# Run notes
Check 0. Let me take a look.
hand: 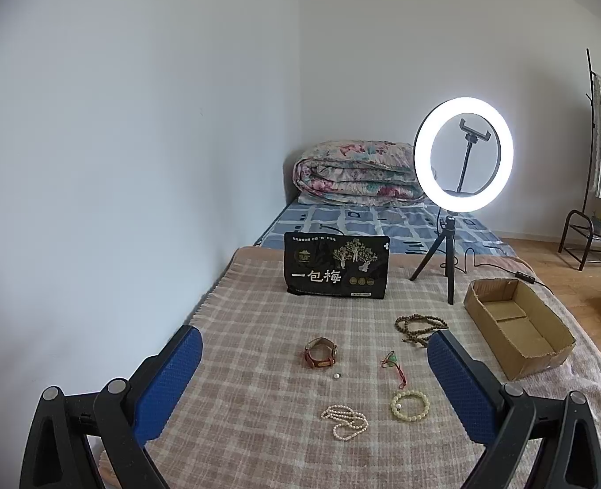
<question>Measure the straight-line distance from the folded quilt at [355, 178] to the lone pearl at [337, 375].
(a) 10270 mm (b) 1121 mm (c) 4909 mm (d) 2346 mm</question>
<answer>(b) 1121 mm</answer>
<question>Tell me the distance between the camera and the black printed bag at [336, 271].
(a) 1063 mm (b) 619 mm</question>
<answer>(b) 619 mm</answer>
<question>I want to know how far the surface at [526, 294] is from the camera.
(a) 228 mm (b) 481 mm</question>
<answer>(b) 481 mm</answer>
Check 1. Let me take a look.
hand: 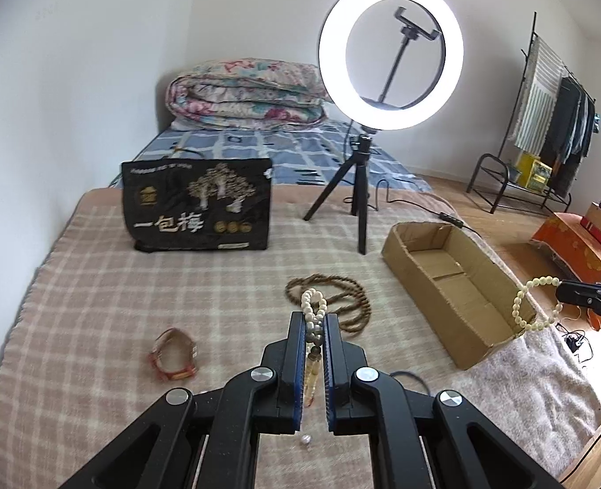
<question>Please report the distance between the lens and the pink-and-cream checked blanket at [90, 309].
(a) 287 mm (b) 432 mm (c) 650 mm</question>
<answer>(a) 287 mm</answer>
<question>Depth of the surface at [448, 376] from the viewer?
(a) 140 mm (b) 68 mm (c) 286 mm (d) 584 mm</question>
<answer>(c) 286 mm</answer>
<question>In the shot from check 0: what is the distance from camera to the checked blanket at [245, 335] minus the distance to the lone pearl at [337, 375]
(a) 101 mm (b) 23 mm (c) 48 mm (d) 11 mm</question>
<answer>(a) 101 mm</answer>
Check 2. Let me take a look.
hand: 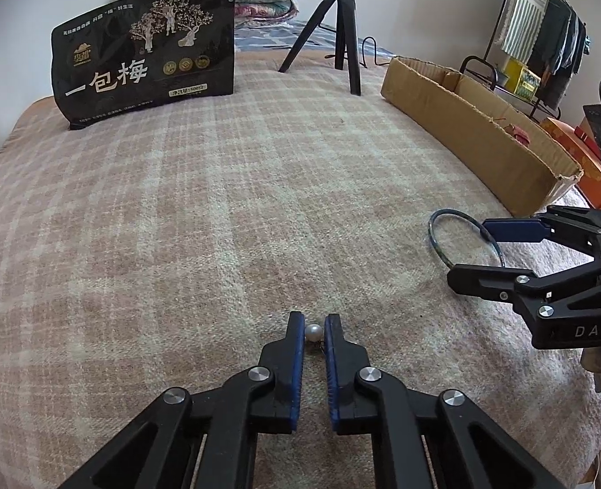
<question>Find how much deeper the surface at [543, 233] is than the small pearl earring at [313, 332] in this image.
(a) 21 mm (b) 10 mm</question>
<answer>(a) 21 mm</answer>
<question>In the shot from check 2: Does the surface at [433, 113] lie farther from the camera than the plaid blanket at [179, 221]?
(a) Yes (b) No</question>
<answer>(a) Yes</answer>
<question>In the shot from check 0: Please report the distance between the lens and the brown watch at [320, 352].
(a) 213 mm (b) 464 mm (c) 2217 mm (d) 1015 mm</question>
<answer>(b) 464 mm</answer>
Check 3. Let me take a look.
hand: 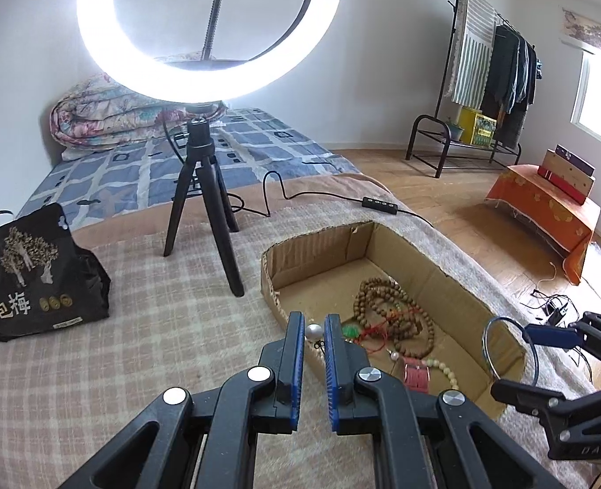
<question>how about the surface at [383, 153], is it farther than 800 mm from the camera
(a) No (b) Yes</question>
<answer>(b) Yes</answer>
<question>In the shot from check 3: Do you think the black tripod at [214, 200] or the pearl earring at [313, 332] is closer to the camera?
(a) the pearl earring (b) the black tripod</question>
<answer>(a) the pearl earring</answer>
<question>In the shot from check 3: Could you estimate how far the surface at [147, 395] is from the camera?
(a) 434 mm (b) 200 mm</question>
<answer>(b) 200 mm</answer>
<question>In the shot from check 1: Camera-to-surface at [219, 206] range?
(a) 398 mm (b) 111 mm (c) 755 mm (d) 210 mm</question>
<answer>(a) 398 mm</answer>
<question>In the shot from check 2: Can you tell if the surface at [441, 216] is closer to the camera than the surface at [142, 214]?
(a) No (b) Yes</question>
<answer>(a) No</answer>
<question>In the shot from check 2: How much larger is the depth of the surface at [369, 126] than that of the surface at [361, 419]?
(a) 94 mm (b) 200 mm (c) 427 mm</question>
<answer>(b) 200 mm</answer>
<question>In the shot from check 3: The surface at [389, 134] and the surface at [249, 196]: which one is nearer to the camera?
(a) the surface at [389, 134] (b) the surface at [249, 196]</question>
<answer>(b) the surface at [249, 196]</answer>
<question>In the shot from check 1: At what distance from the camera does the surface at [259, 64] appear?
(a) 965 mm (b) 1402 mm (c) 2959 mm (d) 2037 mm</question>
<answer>(a) 965 mm</answer>
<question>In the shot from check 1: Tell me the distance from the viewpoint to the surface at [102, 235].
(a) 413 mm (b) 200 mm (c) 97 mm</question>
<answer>(a) 413 mm</answer>
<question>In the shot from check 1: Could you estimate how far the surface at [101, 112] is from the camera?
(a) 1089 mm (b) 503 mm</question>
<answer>(b) 503 mm</answer>
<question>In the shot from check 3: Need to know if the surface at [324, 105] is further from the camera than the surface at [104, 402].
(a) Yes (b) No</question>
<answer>(a) Yes</answer>
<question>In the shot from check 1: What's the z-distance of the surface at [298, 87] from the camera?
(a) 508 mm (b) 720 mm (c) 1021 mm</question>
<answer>(c) 1021 mm</answer>
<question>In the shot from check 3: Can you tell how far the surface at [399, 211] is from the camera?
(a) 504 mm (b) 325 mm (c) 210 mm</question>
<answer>(a) 504 mm</answer>
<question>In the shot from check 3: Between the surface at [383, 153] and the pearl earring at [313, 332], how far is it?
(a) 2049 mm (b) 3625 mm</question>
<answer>(a) 2049 mm</answer>
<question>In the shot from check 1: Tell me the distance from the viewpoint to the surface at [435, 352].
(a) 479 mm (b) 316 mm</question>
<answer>(b) 316 mm</answer>
